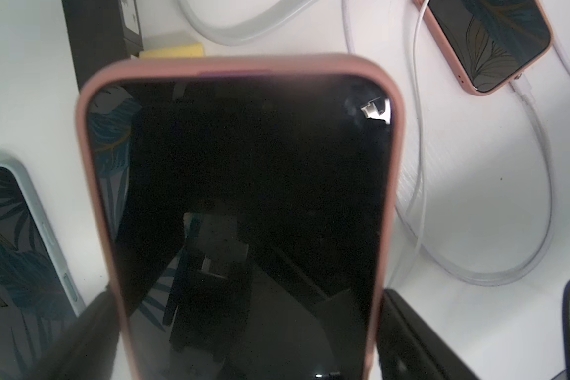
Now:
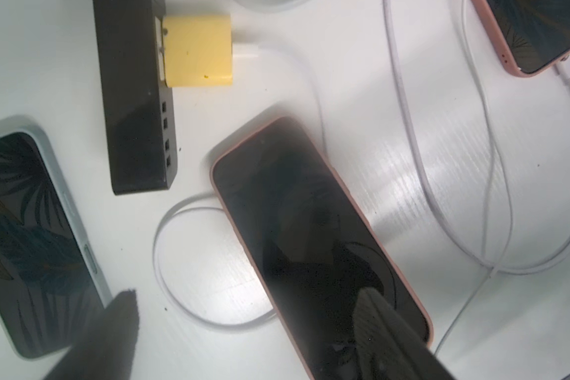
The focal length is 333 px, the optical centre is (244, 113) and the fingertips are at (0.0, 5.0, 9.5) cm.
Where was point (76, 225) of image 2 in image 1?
[56, 255]
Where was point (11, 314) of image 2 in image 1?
[3, 341]
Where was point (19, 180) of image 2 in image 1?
[12, 205]
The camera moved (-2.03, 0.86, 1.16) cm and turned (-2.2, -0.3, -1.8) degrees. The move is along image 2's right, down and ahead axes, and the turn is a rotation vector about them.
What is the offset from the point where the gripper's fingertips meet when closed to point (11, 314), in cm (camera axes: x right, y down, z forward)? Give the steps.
Same point in image 1: (3, 341)
Lens distortion: small
With the camera's turn undone = (3, 341) rotated by (2.2, 0.3, 1.8) degrees = (5, 315)
Shift in x = 5 - 11 = -6 px, too small to triangulate
Estimated depth: about 23.0 cm
Right of the camera: about -16.2 cm
Down from the camera: about 13.0 cm
From the fingertips = (right, down, depth) - fingertips = (-16.2, 13.0, 23.0) - (0.0, 5.0, 9.5) = (-16.2, 8.0, 13.5) cm
Would the fingertips close on that exact spot? no
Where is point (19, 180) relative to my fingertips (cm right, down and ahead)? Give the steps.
Same point in image 1: (12, 205)
Lens distortion: small
With the camera's turn undone = (12, 205) rotated by (2.2, 0.3, 1.8) degrees = (14, 184)
Shift in x = 14 - 19 = -5 px, too small to triangulate
Estimated depth: about 22.1 cm
Right of the camera: about -15.0 cm
Down from the camera: about 4.2 cm
From the fingertips = (right, down, depth) - fingertips = (-15.0, 4.2, 22.1) - (0.0, 5.0, 9.5) = (-15.0, -0.8, 12.6) cm
Would the fingertips close on that exact spot? no
